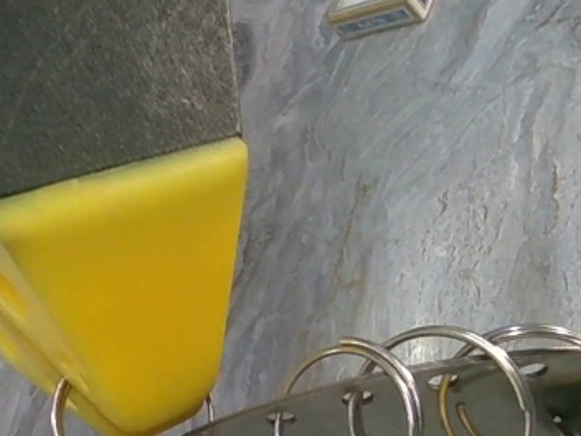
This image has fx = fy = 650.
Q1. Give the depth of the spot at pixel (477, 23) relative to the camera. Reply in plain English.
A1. Looks like 325 millimetres.

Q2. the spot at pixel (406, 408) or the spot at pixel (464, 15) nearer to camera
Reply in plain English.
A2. The spot at pixel (406, 408) is the nearer one.

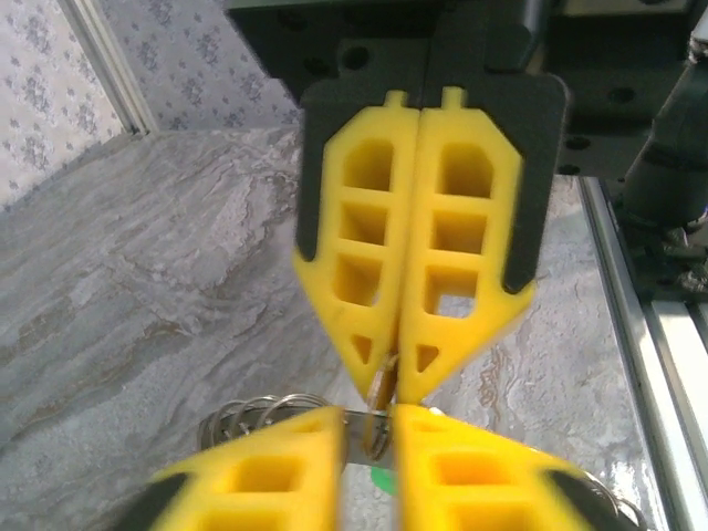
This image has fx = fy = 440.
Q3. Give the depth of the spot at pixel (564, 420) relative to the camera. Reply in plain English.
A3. Looks like 261 millimetres.

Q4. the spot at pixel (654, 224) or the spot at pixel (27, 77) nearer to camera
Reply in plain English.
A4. The spot at pixel (654, 224) is the nearer one.

